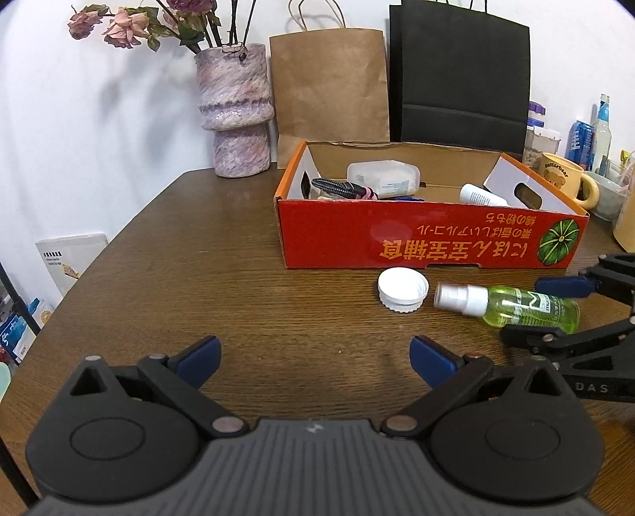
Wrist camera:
Relative to the white cap at 403,288, the purple vase is on the left in the image.
the yellow mug is the destination; in depth from the camera, the box at 397,237 goes farther
From the camera's view, relative to the white cap at 403,288, the yellow mug is on the right.
The black bag at 460,79 is placed, relative to the brown paper bag at 329,87, to the right in this shot.
